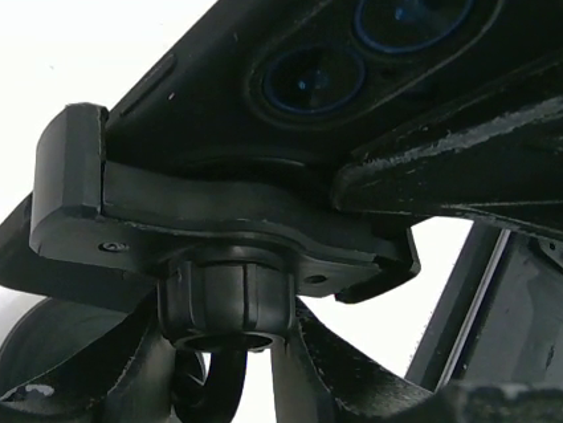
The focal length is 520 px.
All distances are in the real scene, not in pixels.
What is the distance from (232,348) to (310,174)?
40mm

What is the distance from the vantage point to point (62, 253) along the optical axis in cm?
10.4

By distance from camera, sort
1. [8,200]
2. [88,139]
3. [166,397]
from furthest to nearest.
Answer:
[8,200]
[88,139]
[166,397]

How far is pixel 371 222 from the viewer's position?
121 mm

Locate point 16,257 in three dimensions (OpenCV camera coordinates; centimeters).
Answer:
(-6.2, 1.1, 11.6)

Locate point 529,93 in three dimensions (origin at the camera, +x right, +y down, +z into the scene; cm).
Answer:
(3.7, -1.8, 8.2)

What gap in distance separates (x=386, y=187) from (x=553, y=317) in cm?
36.2

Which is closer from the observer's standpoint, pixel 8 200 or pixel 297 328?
pixel 297 328

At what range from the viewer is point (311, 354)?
93 mm

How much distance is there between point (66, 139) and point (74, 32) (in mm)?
253

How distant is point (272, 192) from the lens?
10.4cm

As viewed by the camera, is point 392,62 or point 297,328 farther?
point 297,328

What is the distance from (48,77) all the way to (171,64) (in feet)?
0.818

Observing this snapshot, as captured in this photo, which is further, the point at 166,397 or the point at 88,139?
the point at 88,139

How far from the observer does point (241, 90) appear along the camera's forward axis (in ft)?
0.277

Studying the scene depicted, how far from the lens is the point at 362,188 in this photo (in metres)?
0.096

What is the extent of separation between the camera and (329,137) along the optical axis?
9.5 cm

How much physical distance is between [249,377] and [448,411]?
0.266 m

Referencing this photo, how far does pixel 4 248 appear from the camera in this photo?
11.4 centimetres

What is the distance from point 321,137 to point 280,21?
0.026 m

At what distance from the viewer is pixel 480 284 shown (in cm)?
38.3

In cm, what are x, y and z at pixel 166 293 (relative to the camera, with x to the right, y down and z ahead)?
(-2.5, 1.8, 11.1)

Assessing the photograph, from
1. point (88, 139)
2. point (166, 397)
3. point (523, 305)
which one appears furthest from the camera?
point (523, 305)
